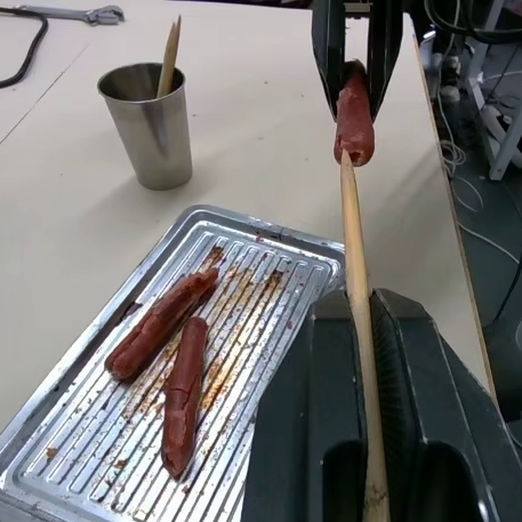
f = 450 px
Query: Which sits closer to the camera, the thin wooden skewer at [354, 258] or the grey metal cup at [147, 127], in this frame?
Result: the thin wooden skewer
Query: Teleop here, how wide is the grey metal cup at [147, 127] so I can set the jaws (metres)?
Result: approx. 0.055 metres
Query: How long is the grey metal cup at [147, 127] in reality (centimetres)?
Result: approx. 9.7 centimetres
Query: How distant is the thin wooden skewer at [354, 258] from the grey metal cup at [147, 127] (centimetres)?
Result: approx. 29.0 centimetres
